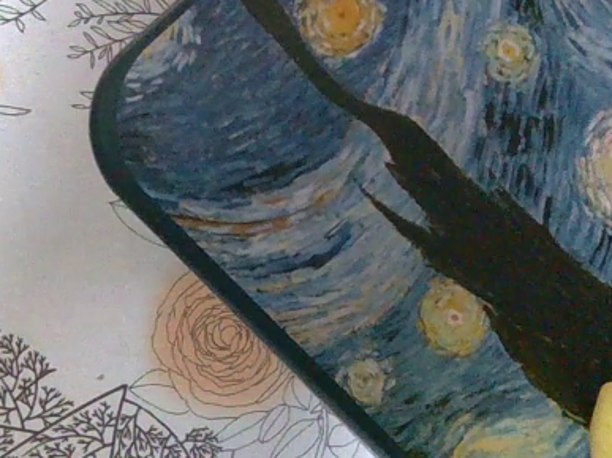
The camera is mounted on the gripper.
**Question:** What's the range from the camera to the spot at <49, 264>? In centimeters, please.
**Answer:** Depth: 14.9 cm.

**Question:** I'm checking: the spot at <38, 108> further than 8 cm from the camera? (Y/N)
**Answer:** Y.

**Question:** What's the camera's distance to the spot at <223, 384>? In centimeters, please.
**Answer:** 15.9 cm.

